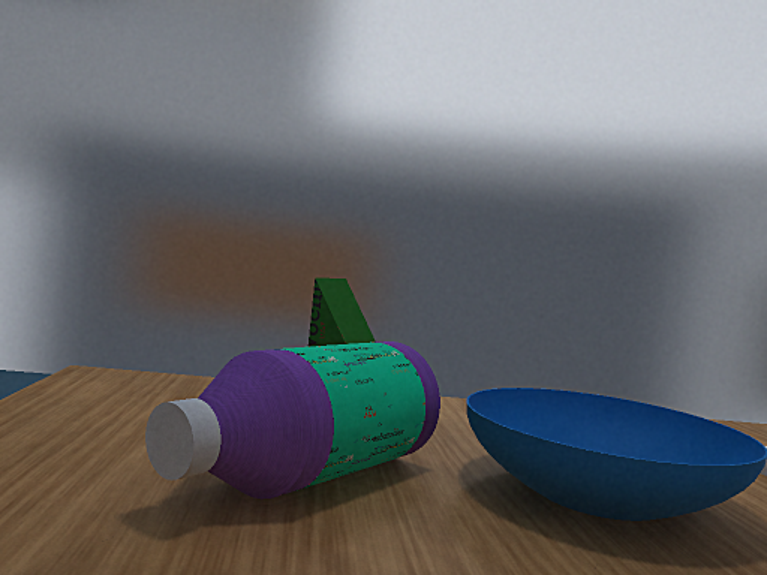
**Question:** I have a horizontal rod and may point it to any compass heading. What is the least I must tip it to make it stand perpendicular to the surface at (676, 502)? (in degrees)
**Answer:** 44°.

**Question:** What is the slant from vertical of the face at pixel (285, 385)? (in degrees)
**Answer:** 39°.

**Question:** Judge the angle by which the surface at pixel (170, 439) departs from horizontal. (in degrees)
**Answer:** 90°.

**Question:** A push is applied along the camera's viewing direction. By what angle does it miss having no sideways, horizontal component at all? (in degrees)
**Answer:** 87°.

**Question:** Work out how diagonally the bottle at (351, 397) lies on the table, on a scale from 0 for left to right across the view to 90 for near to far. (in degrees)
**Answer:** 54°.

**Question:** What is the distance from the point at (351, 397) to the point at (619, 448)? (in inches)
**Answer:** 7 in.

